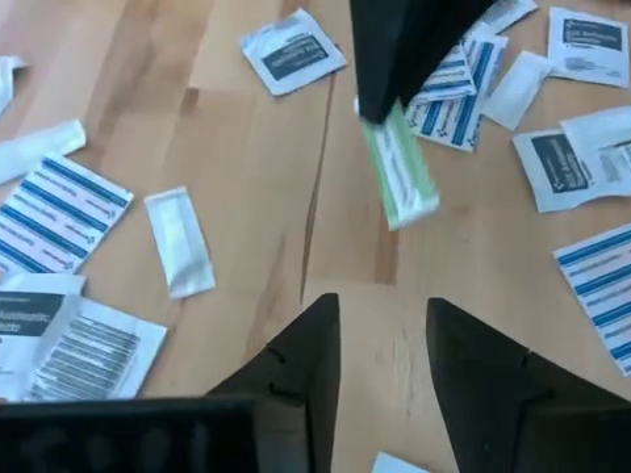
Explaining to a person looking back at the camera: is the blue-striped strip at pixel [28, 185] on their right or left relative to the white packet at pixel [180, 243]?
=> right
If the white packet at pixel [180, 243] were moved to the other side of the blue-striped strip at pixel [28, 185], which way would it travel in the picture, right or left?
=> left
